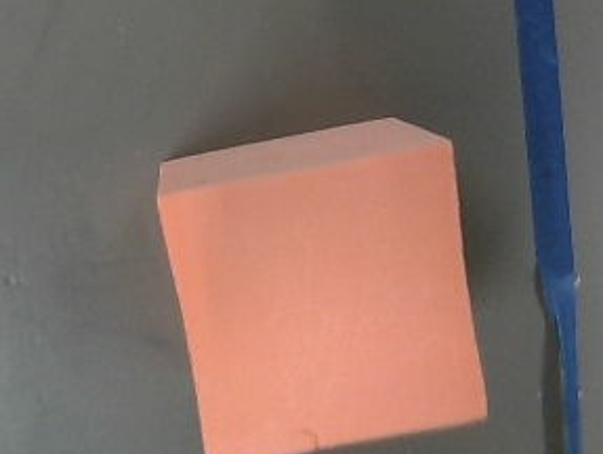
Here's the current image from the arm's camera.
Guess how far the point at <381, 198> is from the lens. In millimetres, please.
It's roughly 201 millimetres from the lens.
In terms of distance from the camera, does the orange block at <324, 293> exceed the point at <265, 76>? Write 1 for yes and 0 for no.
0
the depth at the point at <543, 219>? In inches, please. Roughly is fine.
10 inches, roughly.
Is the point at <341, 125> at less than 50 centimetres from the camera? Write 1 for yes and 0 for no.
1
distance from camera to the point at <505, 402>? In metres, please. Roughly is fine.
Estimated at 0.28 metres.
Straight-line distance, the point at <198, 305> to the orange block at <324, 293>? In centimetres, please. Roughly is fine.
Just about 3 centimetres.
